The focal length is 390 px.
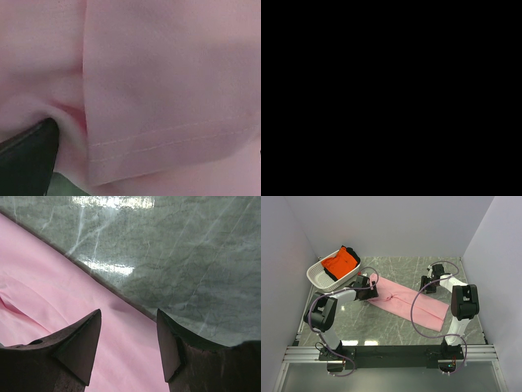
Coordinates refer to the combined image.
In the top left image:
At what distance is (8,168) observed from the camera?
0.11 meters

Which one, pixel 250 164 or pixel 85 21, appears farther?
pixel 250 164

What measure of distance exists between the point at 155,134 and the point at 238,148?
4.2cm

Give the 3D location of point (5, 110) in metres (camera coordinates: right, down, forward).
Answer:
(-0.045, 0.004, 0.145)

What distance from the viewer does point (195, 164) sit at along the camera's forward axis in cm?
17.3

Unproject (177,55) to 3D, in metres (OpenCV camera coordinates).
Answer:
(0.019, -0.017, 0.154)

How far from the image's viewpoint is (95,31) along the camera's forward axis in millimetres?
145

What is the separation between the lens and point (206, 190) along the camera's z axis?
0.592ft

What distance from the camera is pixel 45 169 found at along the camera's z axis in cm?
14.5

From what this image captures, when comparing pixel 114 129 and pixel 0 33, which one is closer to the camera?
pixel 0 33

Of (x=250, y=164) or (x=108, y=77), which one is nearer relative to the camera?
(x=108, y=77)

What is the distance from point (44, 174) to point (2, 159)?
1.42 inches

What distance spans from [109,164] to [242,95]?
0.213 ft

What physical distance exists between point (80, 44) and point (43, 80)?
19 mm

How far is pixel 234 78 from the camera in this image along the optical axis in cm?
16.4

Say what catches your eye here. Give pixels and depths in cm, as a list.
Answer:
- folded sleeve hem (242, 132): 17.4 cm

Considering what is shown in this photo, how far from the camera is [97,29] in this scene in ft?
0.48

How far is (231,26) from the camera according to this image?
0.16m
